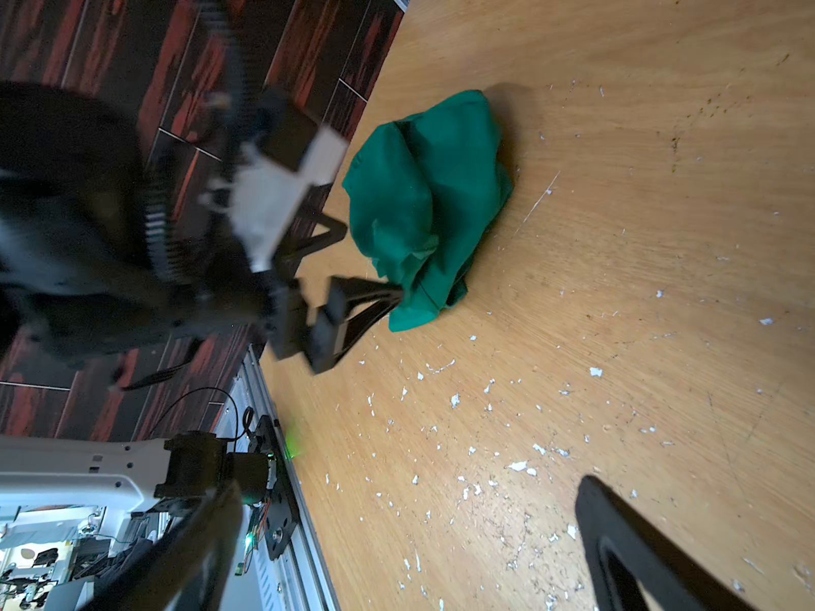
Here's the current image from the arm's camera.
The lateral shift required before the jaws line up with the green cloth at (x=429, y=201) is 1.2in right.
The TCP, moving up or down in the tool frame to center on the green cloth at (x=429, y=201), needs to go 1.0in up.
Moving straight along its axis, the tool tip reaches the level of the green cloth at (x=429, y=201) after 9.5in.
